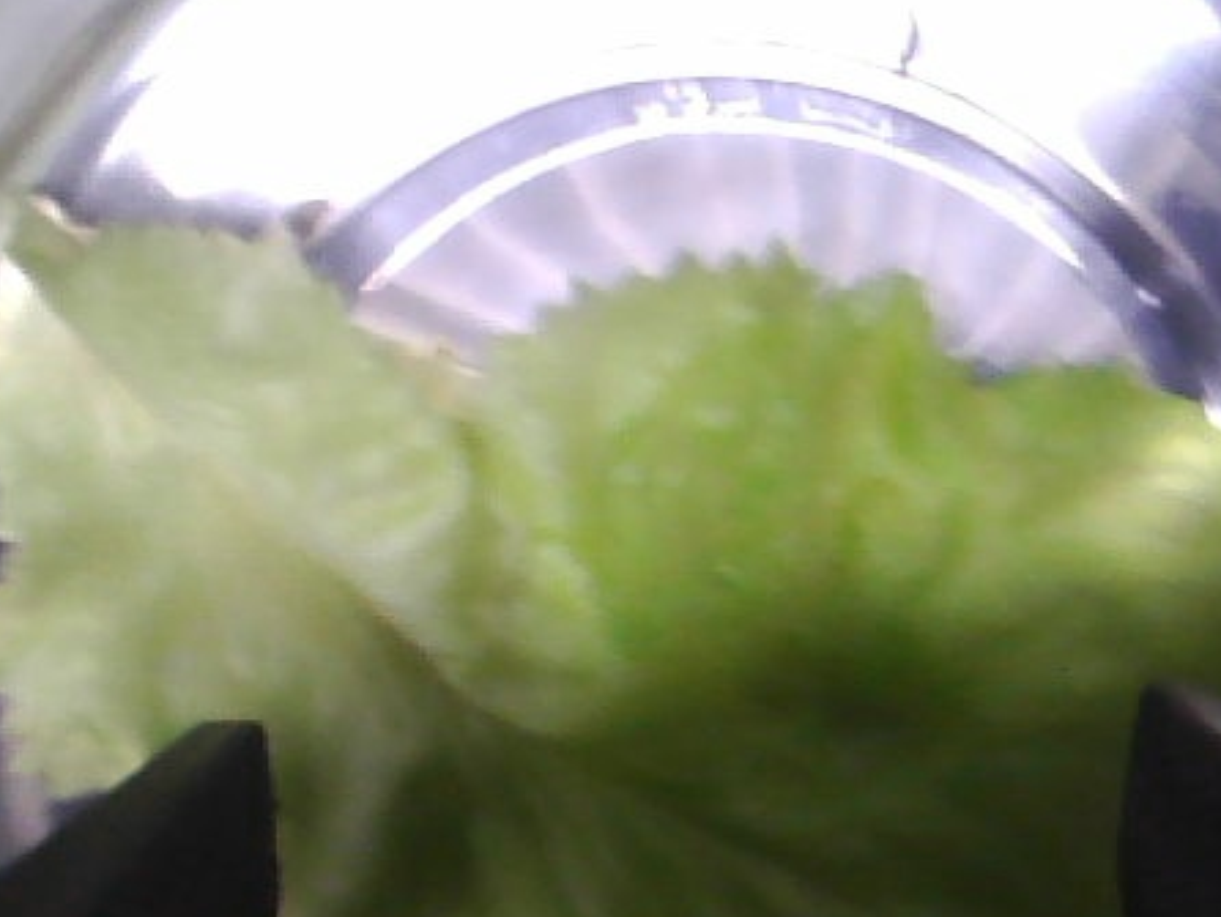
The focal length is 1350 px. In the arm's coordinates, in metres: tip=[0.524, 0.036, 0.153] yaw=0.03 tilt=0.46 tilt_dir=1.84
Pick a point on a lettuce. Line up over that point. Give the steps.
Lettuce: at (696, 644)
Going straight down, the gripper lands at: (696, 786)
Gap right in the picture ≈ 0.000 m
Gap up in the picture ≈ 0.014 m
Picture right, in the arm's axes = (cos(yaw), sin(yaw)) = (cos(0.03), sin(0.03)) = (1.000, 0.030)
Picture up, in the arm's axes = (-sin(yaw), cos(yaw)) = (-0.030, 1.000)
Move = gap right · picture right + gap up · picture up = 0.000 · (1.000, 0.030) + 0.014 · (-0.030, 1.000) = (0.000, 0.014) m
New position = tip + move = (0.524, 0.036) + (0.000, 0.014) = (0.524, 0.050) m
Length of the move = √(0.000² + 0.014²) = 0.014 m
Lined up to begin with (within 0.02 m)? 0.014 < 0.02, so yes
